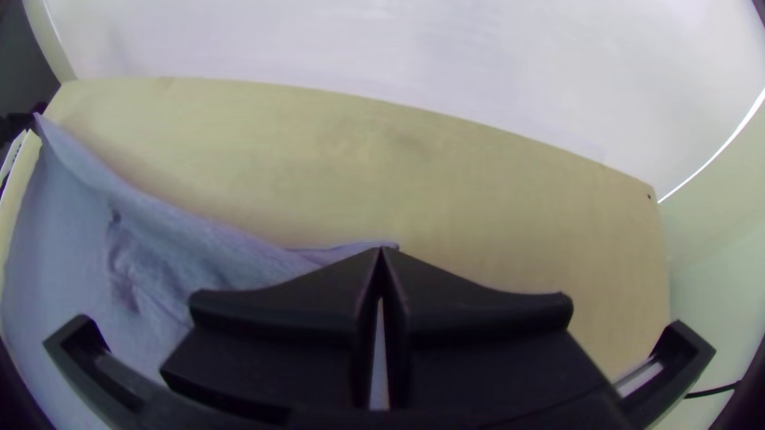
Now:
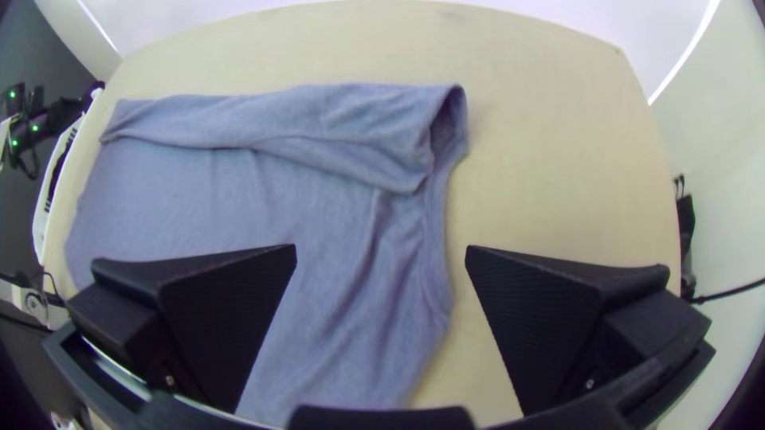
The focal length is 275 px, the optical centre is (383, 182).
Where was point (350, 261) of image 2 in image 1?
out of view
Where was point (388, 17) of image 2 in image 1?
[295, 137]
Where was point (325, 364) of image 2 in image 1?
out of view
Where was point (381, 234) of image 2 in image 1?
out of view
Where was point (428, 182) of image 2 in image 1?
out of view
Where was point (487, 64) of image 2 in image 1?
hidden
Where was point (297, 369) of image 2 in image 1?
out of view
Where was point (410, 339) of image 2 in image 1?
out of view
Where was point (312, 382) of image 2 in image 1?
out of view
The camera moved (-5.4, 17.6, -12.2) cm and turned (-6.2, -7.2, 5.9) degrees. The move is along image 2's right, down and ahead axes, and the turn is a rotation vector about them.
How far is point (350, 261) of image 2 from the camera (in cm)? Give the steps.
Same point in image 1: out of view, so can't triangulate
Depth ≈ 20.9 cm
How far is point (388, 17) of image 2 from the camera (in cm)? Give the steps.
Same point in image 1: (295, 137)
Lens distortion: too large to triangulate
Depth ≈ 32.9 cm
